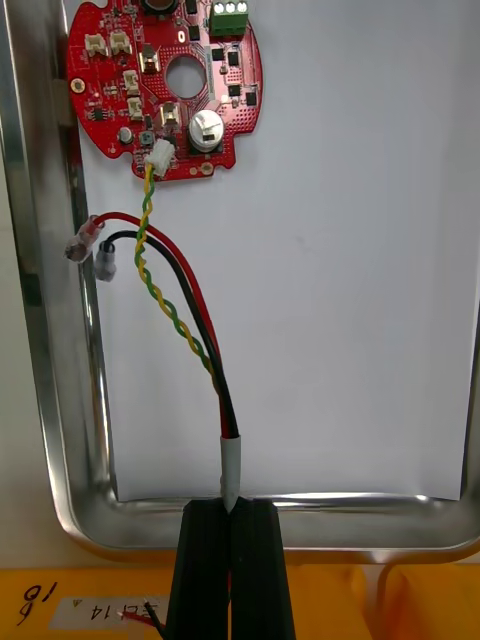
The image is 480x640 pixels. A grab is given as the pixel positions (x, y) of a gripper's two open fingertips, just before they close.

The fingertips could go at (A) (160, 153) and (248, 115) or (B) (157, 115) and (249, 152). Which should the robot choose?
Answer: B

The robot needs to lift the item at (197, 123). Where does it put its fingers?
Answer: [[167, 118], [240, 148]]

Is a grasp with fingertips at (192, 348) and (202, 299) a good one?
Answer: Yes

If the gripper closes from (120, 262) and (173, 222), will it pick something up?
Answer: No

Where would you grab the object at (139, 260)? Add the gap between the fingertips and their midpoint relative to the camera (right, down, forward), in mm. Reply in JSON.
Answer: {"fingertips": [[142, 228], [178, 351]], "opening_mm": 62, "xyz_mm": [-34, -13, 192]}

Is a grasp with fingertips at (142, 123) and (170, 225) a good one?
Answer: No

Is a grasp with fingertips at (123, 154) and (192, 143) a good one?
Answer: No

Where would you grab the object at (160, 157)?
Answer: [[102, 146], [204, 197]]

